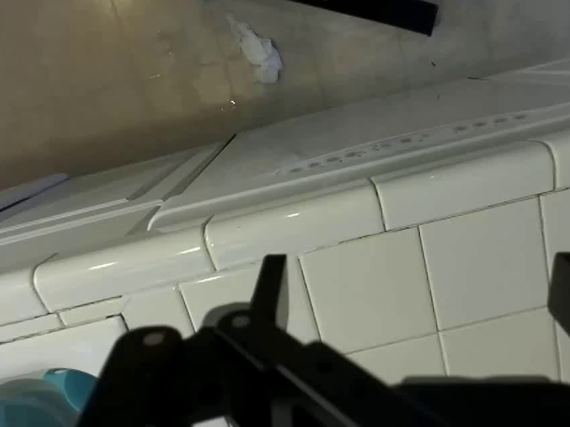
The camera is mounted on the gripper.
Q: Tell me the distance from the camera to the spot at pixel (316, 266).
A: 448 millimeters.
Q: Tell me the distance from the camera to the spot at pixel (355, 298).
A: 454 millimeters.
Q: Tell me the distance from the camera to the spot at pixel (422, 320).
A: 457 millimeters.
